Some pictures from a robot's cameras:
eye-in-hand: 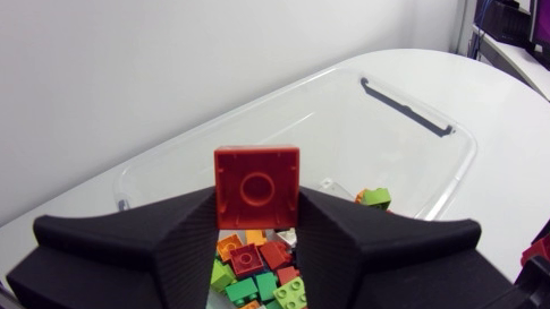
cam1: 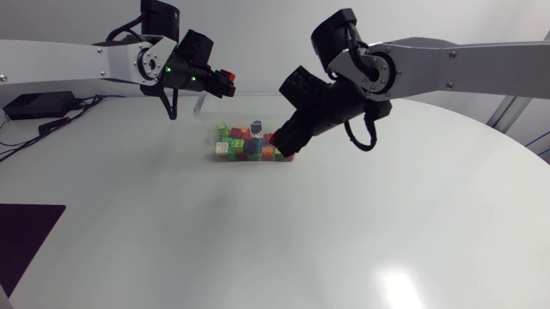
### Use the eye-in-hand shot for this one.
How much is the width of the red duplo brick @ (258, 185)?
1.2 inches

